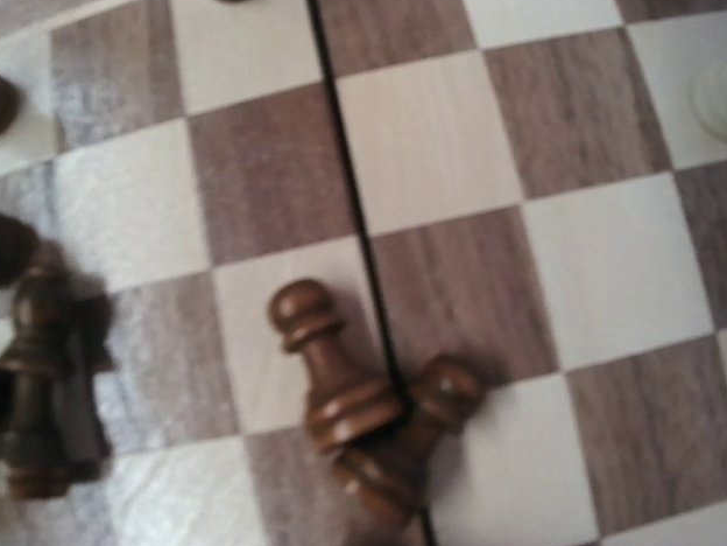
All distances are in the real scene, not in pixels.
How far is it from point column 393, row 314 over to point column 225, row 355?
The real-world distance between point column 393, row 314 and point column 225, row 355 is approximately 3.1 cm.
How far away from the viewer does point column 77, row 114 sit?
The depth at point column 77, row 114 is 11.4 cm.
Estimate how far from the lens point column 393, row 314 is.
The camera sees point column 393, row 314 at a depth of 10.3 cm.
How far is point column 192, row 240 from me, looking through this camera?
Relative to the camera, point column 192, row 240 sits at a depth of 10.8 cm.
What's the distance from my viewpoint to point column 129, row 261?
The depth at point column 129, row 261 is 10.9 cm.
I'd like the distance from the camera to point column 225, row 355.
In camera coordinates, point column 225, row 355 has a depth of 10.5 cm.
What's the z-distance of point column 400, row 37 from the camera?
Point column 400, row 37 sits 10.9 cm from the camera.
